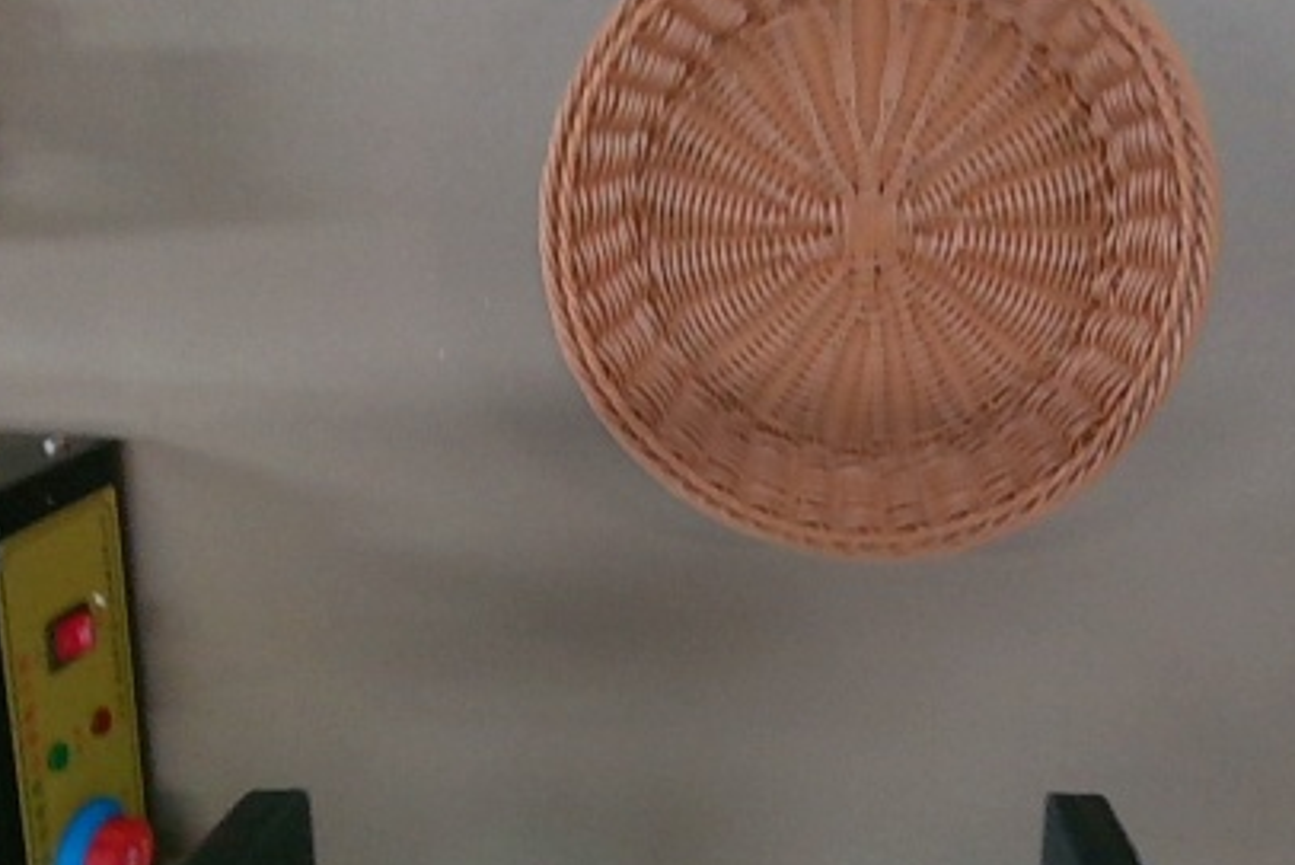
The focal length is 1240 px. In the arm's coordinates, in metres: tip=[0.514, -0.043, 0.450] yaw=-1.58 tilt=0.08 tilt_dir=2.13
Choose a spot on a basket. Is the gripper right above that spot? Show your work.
Basket: pixel (881, 215)
Spot straight below the gripper: (812, 333)
Offset right in the image ≈ 0.032 m
Offset up in the image ≈ 0.056 m
Image right, in the arm's axes = (cos(yaw), sin(yaw)) = (cos(-1.58), sin(-1.58)) = (-0.009, -1.000)
Image up, in the arm's axes = (-sin(yaw), cos(yaw)) = (1.000, -0.009)
Move = offset right × image right + offset up × image up = 0.032 × (-0.009, -1.000) + 0.056 × (1.000, -0.009) = (0.056, -0.033) m
Goal = tip + move = (0.514, -0.043) + (0.056, -0.033) = (0.570, -0.076) m
Length of the move = √(0.056² + (-0.033)²) = 0.065 m
Lined up (within 0.02 m)? 0.065 ≥ 0.02, so no
